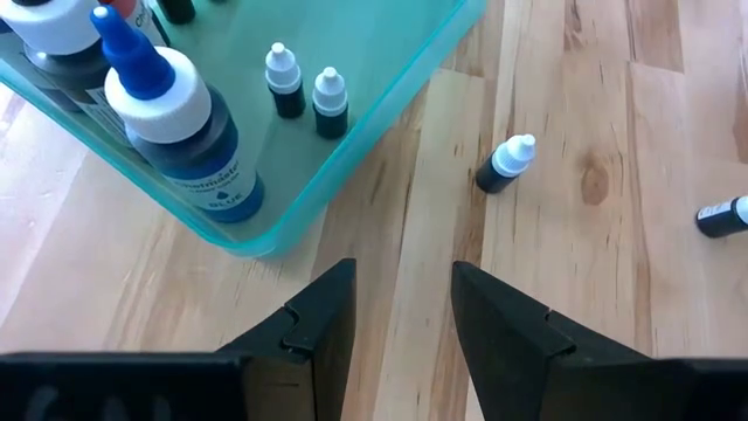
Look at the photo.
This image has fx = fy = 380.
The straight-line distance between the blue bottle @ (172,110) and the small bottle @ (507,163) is 15.0 cm.
